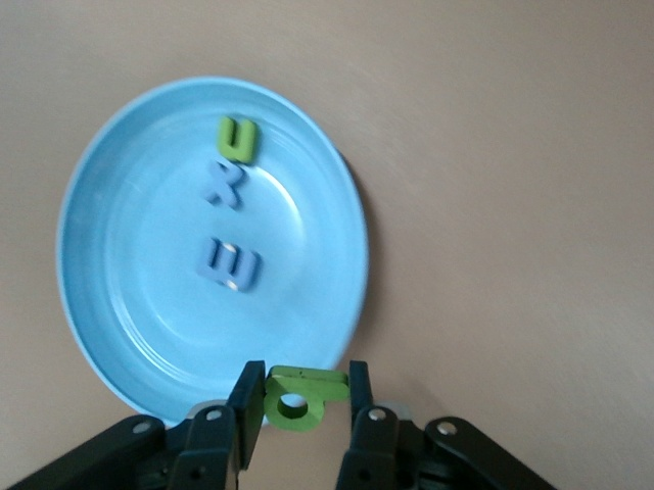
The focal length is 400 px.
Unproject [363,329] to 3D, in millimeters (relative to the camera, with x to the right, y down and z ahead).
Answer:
(18, 45, 221)

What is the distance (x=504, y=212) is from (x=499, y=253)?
21mm

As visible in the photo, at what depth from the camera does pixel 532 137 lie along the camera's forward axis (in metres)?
0.20

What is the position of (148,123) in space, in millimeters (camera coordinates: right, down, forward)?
(-111, -77, 241)

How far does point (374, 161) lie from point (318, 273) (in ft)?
0.23

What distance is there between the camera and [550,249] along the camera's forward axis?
0.20 m

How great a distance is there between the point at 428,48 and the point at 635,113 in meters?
0.10

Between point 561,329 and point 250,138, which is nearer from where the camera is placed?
point 561,329

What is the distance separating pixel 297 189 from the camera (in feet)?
0.73

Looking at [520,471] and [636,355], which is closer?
[520,471]

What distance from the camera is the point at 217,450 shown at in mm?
94

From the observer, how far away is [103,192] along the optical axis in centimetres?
25.3

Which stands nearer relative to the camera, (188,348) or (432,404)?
(432,404)

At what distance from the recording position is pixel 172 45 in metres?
0.26

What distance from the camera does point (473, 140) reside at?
0.673 ft

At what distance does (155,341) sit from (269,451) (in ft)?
0.32

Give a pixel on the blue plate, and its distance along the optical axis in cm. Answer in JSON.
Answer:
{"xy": [123, 337], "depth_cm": 25.1}

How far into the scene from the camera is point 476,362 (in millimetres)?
204
